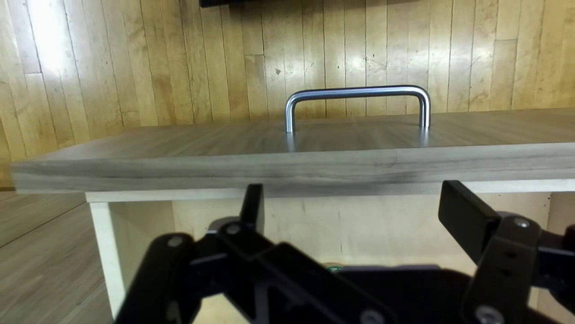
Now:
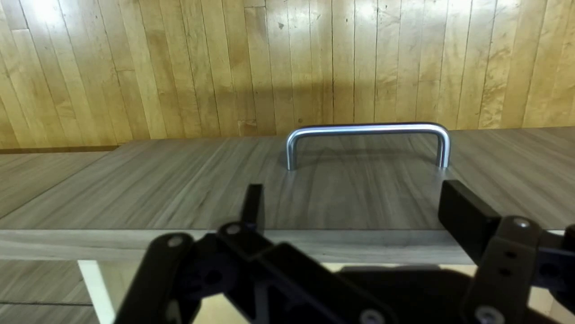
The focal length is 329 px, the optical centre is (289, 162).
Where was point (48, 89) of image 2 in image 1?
[53, 129]
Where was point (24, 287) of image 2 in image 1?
[21, 310]
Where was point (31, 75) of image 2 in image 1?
[38, 115]
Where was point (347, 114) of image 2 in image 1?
hidden
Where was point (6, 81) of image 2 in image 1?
[14, 121]
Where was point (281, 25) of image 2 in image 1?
[278, 71]
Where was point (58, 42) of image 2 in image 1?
[68, 85]
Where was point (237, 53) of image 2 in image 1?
[237, 95]
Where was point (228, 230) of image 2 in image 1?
on the gripper
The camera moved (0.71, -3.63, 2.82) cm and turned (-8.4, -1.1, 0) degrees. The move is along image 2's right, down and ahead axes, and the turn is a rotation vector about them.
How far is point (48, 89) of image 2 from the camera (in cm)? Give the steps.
Match in image 1: (53, 129)
Lens distortion: small
Without the rotation = (53, 129) rotated by (8.4, 1.1, 0) degrees = (57, 80)
Disparity in x = 57 − 48 = 9 px, too small to triangulate
Estimated depth ≈ 100.1 cm
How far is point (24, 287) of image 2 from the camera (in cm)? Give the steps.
Match in image 1: (21, 310)
Lens distortion: small
Without the rotation = (21, 310) rotated by (8.4, 1.1, 0) degrees = (45, 254)
Disparity in y = 254 − 287 = -33 px
Pixels from centre = 254 − 162 = 92 px
Depth = (focal length × move down − pixels from centre × move ahead) ÷ disparity = (329 × (-3.63) − 92 × 2.82) ÷ (-33) = (-1194.27 − 259.44) ÷ (-33) = -1453.71 ÷ (-33) = 44.1 cm
